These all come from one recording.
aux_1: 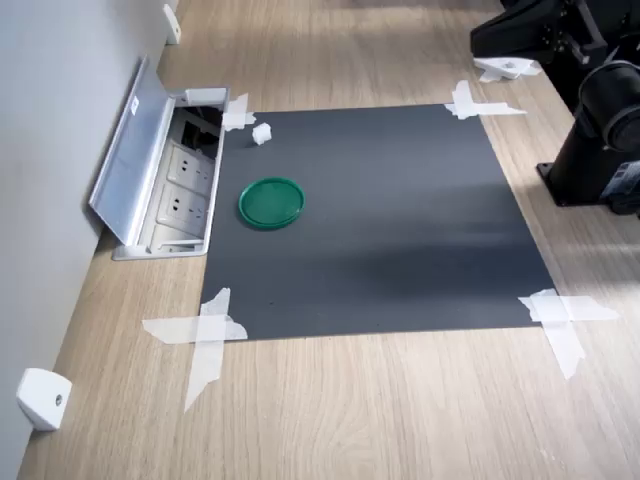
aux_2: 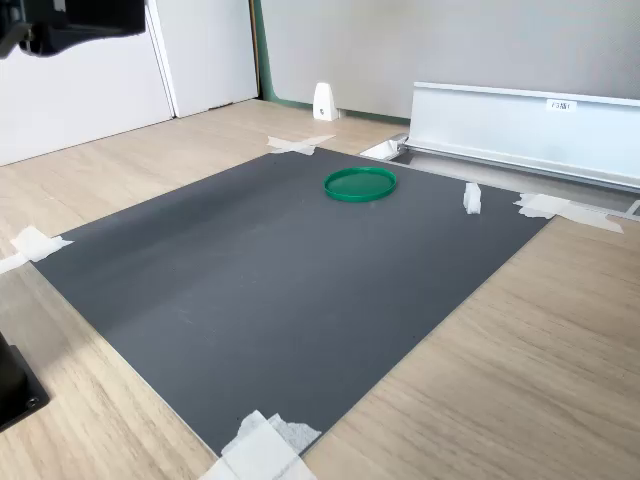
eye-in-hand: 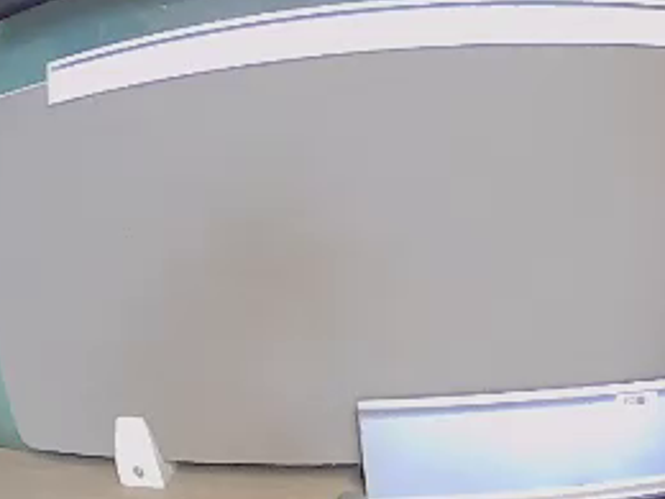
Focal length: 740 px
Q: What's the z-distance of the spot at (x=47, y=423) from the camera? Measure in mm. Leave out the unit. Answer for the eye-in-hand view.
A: 566
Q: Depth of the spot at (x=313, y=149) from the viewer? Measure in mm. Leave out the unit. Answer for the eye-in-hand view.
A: 479
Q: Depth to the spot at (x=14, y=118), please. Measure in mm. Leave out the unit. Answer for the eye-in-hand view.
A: 508
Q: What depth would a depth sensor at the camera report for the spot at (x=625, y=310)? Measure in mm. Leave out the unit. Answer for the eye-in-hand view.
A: 469
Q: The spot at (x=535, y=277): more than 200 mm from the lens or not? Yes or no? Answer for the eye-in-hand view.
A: Yes.
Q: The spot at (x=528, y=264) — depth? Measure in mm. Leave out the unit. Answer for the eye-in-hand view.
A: 473
